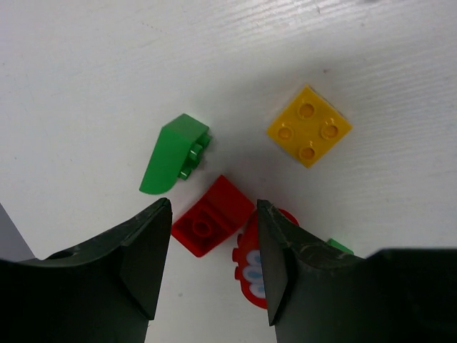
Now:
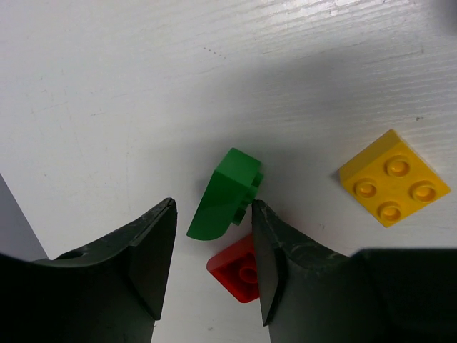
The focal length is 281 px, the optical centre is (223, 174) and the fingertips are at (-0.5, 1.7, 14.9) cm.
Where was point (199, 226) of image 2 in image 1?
[150, 181]
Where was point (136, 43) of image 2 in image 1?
[84, 23]
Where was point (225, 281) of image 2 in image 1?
[182, 238]
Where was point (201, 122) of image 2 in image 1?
[148, 90]
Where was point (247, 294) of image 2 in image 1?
[202, 249]
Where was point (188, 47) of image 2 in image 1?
[129, 24]
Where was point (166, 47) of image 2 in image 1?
[111, 25]
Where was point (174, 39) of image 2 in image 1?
[117, 17]
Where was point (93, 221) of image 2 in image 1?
[64, 199]
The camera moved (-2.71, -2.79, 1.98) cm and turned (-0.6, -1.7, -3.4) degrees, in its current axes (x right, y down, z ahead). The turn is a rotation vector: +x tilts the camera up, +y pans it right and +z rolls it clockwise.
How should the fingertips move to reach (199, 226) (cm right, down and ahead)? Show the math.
Match in image 1: (150, 181)
Lens distortion: small
Corrected for the turn = (150, 181) rotated by (0.6, 1.7, 3.4) degrees = (159, 174)
Disparity in y = 174 − 226 = -52 px
Pixels from centre = 174 − 174 = 0 px
Depth = (focal length × move down − pixels from centre × move ahead) ÷ disparity = (281 × (-2.79) − 0 × 1.98) ÷ (-52) = (-783.99 − 0) ÷ (-52) = -783.99 ÷ (-52) = 15.1 cm
Right of the camera = (x − centre x) × depth ÷ focal length = (199 − 223) × 15.1 ÷ 281 = -1.3 cm
Down from the camera = (y − centre y) × depth ÷ focal length = (226 − 174) × 15.1 ÷ 281 = 2.8 cm
From the fingertips = (right, down, depth) − fingertips = (-1.3, 2.8, 15.1) − (-0.5, 1.7, 14.9) = (-0.8, 1.1, 0.2) cm
Between the fingers? yes
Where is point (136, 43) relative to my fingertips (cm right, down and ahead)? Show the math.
Match in image 1: (84, 23)
Lens distortion: small
Corrected for the turn = (84, 23) rotated by (0.6, 1.7, 3.4) degrees = (103, 14)
Disparity in x = 103 − 136 = -33 px
Pixels from centre = 103 − 223 = -120 px
Depth = (focal length × move right − pixels from centre × move ahead) ÷ disparity = (281 × (-2.71) − (-120) × 1.98) ÷ (-33) = (-761.51 − (-237.6)) ÷ (-33) = -523.91 ÷ (-33) = 15.9 cm
Right of the camera = (x − centre x) × depth ÷ focal length = (136 − 223) × 15.9 ÷ 281 = -4.9 cm
Down from the camera = (y − centre y) × depth ÷ focal length = (43 − 174) × 15.9 ÷ 281 = -7.4 cm
From the fingertips = (right, down, depth) − fingertips = (-4.9, -7.4, 15.9) − (-0.5, 1.7, 14.9) = (-4.4, -9.1, 1.0) cm
Between the fingers? no
